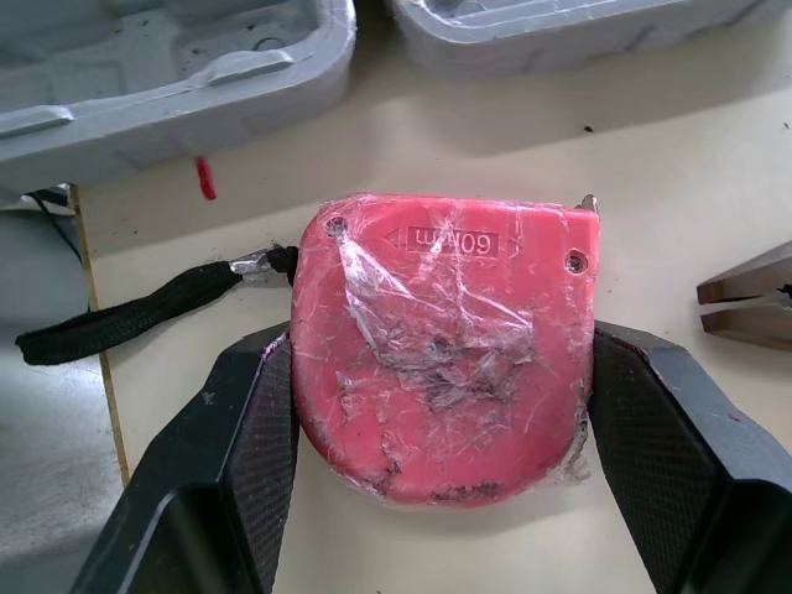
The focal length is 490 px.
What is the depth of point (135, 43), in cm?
10.3
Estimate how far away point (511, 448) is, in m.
0.086
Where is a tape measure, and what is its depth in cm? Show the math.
Location: (444, 335)
Opposite edges: (430, 502), (450, 198)
Size in the image = sqrt((450 - 430)**2 + (502 - 198)**2) = 305 px
True size ~ 5.6 cm
Depth = focal length * true size / size in the image = 490 * 5.6 / 305 = 9.0 cm
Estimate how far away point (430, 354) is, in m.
0.088
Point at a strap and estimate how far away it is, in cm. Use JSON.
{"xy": [123, 314], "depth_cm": 10.2}
